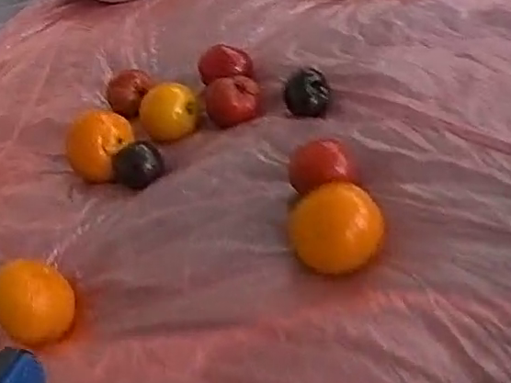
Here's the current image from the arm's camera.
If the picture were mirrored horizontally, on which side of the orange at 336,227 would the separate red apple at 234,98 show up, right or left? Right.
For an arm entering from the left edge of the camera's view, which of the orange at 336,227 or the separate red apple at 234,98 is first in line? The separate red apple.
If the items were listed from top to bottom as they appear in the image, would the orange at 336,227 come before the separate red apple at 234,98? No.
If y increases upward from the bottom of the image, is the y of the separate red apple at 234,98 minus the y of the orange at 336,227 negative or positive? Positive.
